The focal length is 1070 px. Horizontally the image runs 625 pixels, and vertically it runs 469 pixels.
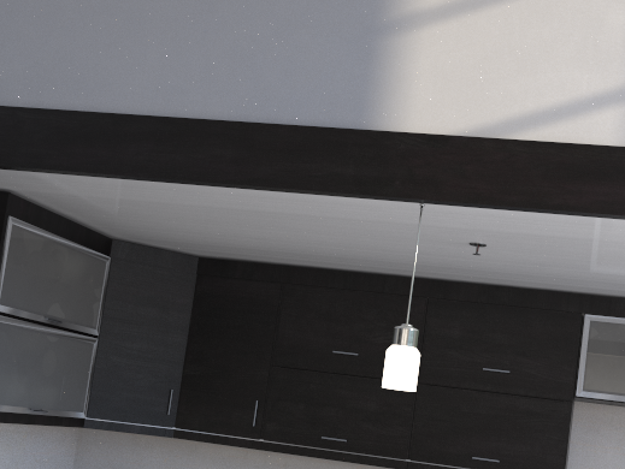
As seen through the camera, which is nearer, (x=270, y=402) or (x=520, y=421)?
(x=520, y=421)

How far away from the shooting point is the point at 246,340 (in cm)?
521

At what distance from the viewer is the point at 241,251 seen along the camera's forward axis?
5.06 metres

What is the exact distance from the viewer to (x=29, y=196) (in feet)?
14.3

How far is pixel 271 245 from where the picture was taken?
15.6 feet

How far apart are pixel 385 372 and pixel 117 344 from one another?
7.74 feet

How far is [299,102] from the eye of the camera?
3220mm

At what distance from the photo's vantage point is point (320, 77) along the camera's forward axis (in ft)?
10.6

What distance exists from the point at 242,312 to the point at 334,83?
88.2 inches

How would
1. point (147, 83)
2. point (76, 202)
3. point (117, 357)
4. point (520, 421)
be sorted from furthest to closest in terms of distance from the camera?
point (117, 357), point (520, 421), point (76, 202), point (147, 83)

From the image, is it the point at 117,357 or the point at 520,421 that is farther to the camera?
the point at 117,357

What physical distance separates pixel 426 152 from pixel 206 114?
2.29ft

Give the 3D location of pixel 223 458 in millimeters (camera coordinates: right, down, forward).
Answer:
(-461, 1159, 5465)

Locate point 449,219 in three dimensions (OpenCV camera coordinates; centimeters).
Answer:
(47, -5, 366)

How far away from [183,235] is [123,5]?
5.06 feet

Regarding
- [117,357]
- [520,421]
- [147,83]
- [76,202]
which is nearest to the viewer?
[147,83]

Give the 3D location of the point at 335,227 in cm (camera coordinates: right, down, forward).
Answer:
(9, -2, 411)

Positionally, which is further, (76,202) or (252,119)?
(76,202)

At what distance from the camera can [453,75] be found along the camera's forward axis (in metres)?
3.11

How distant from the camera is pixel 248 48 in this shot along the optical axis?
3.30 m

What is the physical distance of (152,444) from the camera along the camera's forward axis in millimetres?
5580

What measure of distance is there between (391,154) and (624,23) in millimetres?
745

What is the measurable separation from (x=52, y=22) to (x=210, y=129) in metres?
0.68
